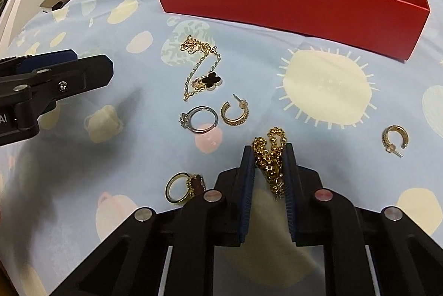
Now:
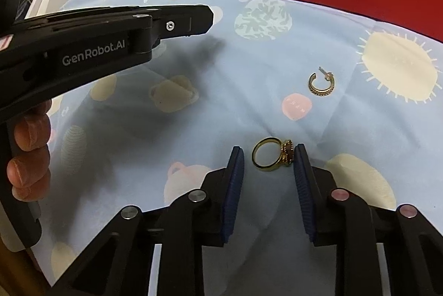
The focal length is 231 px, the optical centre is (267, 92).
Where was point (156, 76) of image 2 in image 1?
[92, 106]
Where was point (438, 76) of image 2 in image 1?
[373, 95]
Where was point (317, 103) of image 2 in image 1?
[228, 134]
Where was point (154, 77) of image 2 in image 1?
[90, 107]
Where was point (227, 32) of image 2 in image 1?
[153, 59]
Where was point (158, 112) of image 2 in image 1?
[91, 143]
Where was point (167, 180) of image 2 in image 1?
[98, 208]
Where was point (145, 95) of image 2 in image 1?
[81, 126]
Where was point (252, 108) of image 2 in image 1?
[168, 140]
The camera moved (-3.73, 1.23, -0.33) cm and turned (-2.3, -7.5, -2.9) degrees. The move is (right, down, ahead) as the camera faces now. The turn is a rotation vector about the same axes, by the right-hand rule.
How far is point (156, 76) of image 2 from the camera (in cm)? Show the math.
In image 1: (92, 106)
Lens distortion: too large to triangulate
Estimated depth ≈ 17.7 cm
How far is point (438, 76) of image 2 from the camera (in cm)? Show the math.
In image 1: (373, 95)
Lens distortion: too large to triangulate
Estimated depth ≈ 13.7 cm
